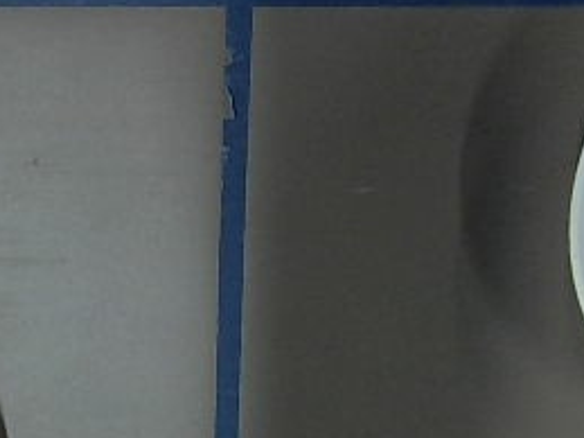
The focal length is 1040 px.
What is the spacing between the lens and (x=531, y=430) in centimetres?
45.5

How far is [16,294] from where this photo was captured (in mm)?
428

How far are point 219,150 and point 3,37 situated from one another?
96 mm

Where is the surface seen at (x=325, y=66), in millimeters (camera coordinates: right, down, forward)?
(12, -58, 415)

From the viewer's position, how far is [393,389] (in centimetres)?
44.7

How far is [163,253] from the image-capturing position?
42.8 cm

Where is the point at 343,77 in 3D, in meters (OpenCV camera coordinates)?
(0.019, -0.054, 0.416)

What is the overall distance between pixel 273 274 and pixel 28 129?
0.116 metres

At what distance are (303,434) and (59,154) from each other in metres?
0.158

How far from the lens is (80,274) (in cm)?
42.8

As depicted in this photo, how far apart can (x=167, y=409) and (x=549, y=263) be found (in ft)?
0.549

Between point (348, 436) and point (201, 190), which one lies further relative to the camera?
point (348, 436)

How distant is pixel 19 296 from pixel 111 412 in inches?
2.55

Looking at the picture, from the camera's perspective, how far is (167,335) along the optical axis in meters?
0.436

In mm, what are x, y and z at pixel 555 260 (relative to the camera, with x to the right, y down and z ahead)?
(104, 18, 438)

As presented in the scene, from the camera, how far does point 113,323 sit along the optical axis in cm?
43.4

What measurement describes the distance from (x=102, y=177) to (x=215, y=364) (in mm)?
93

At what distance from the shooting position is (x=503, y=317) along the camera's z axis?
443mm

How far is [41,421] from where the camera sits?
443 mm

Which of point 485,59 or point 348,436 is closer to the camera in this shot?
point 485,59

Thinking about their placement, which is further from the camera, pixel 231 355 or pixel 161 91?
pixel 231 355
